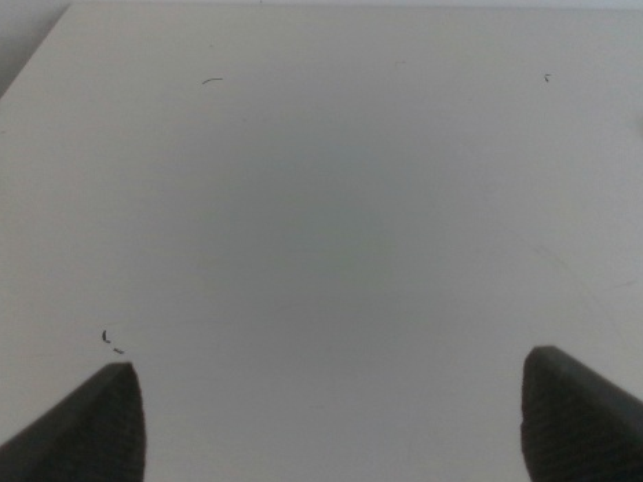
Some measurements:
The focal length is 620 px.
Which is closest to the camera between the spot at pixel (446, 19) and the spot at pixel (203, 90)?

the spot at pixel (203, 90)

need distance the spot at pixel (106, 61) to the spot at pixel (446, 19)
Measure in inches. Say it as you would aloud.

twelve inches

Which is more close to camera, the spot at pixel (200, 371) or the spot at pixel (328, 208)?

the spot at pixel (200, 371)

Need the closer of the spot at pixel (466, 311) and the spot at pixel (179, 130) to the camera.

the spot at pixel (466, 311)

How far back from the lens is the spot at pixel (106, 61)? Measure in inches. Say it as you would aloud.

nineteen inches

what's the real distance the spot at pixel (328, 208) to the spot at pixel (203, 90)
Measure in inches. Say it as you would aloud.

seven inches

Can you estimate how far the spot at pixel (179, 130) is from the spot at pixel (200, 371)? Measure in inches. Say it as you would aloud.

eight inches

